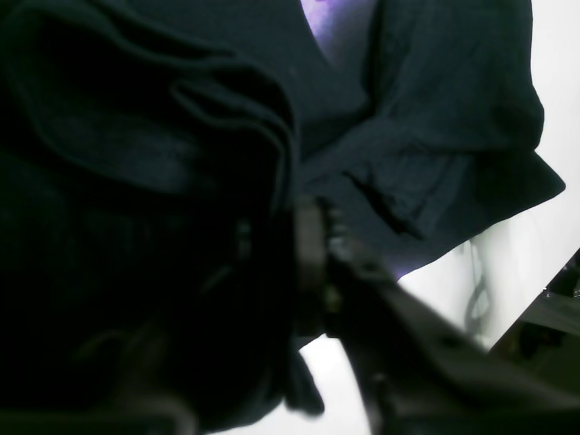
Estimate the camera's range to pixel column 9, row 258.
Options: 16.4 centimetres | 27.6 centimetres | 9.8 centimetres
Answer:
9.8 centimetres
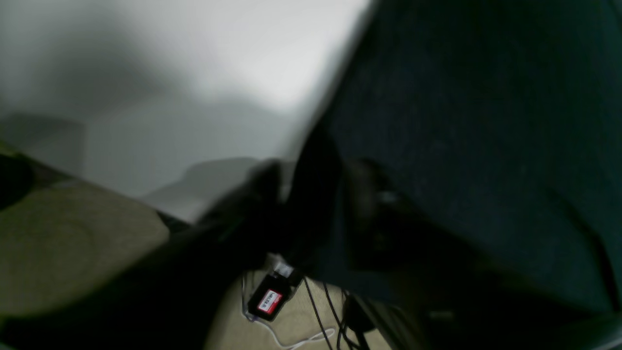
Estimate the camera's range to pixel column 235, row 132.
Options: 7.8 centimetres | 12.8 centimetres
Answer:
12.8 centimetres
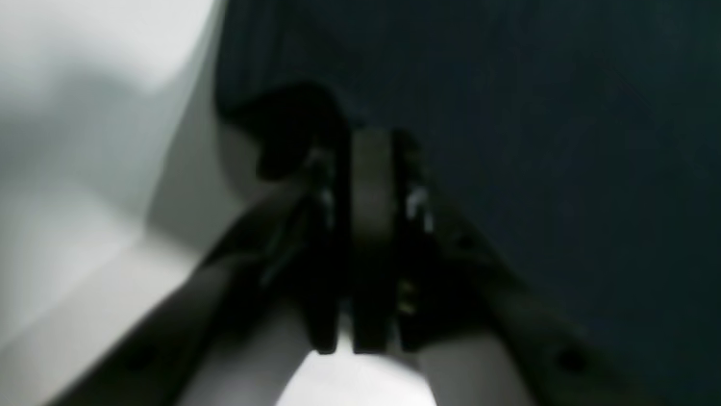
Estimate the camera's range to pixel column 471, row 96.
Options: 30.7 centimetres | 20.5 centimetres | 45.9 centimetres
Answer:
20.5 centimetres
